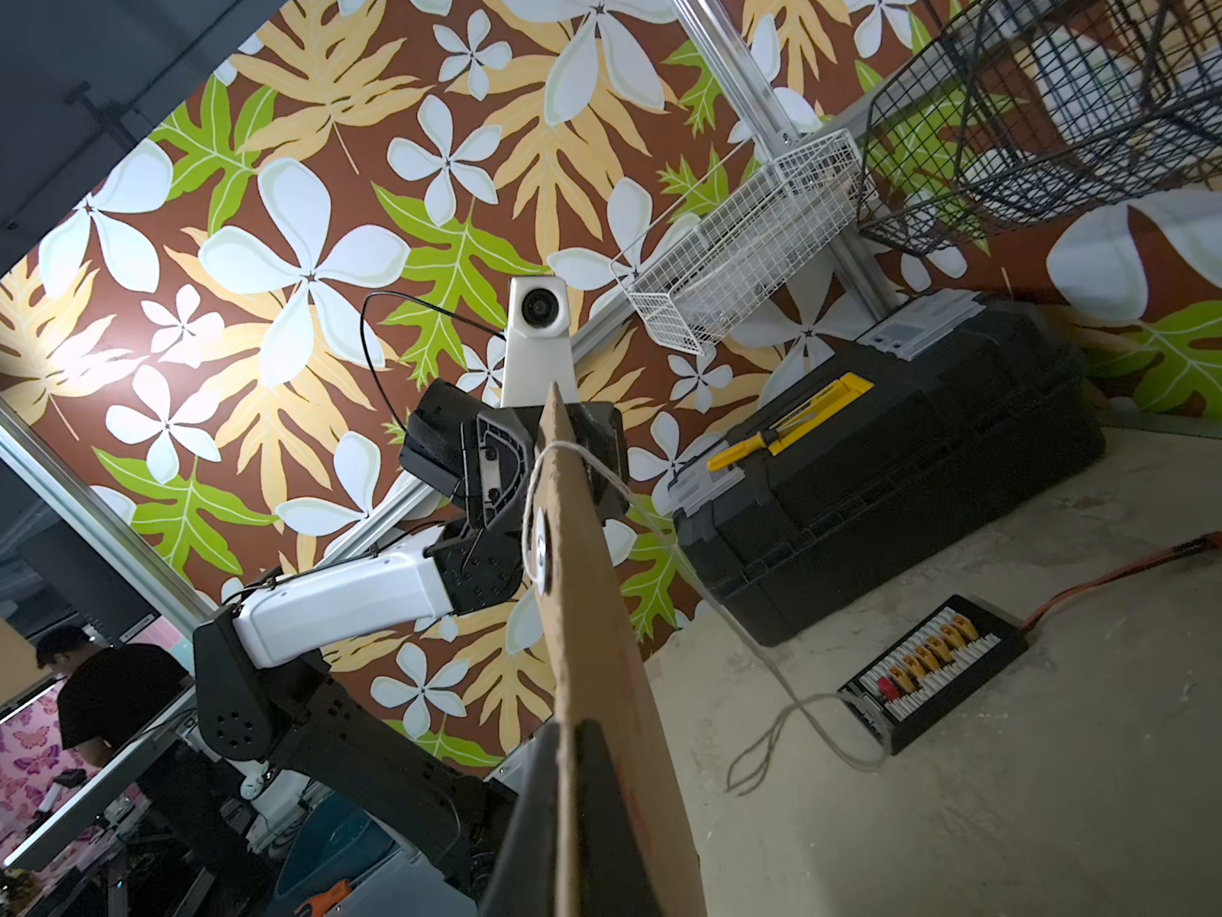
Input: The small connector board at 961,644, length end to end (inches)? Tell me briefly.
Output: 4.8 inches or so.
